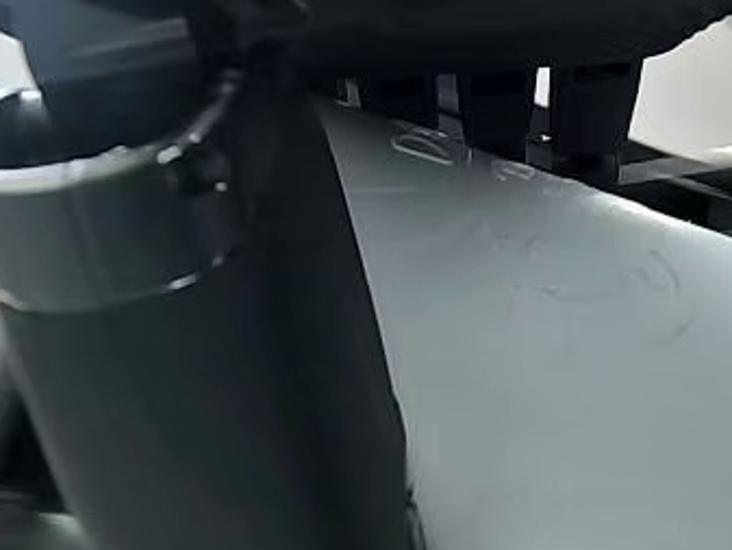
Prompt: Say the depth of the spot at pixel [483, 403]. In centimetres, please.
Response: 9.4 cm

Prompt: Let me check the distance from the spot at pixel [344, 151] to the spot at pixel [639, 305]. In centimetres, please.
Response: 5.2 cm

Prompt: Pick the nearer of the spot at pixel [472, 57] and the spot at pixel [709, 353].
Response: the spot at pixel [472, 57]

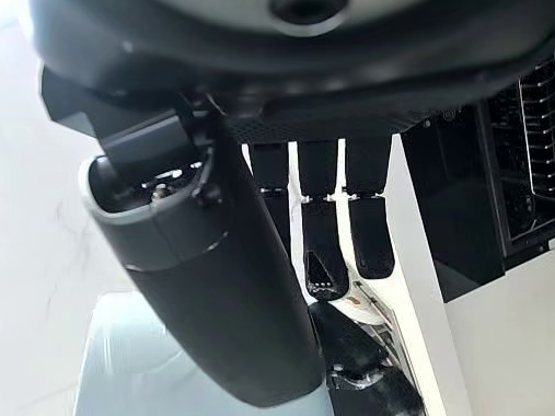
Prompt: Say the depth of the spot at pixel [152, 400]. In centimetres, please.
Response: 11.7 cm

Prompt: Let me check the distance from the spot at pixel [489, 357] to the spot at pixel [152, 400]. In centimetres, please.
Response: 54.2 cm

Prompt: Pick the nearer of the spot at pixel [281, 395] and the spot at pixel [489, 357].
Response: the spot at pixel [281, 395]

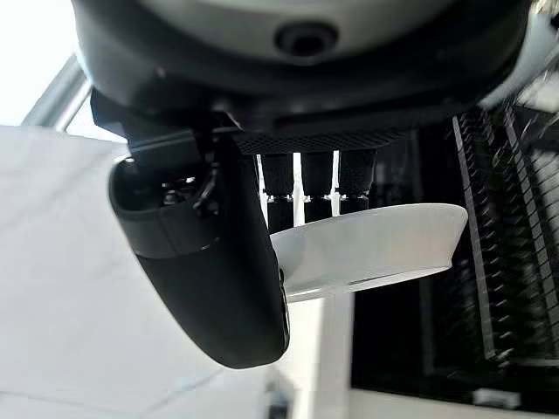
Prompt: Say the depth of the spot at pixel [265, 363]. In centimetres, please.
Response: 8.7 cm

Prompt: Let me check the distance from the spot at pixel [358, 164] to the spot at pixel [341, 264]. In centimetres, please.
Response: 5.2 cm

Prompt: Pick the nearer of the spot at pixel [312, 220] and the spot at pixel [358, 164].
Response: the spot at pixel [358, 164]

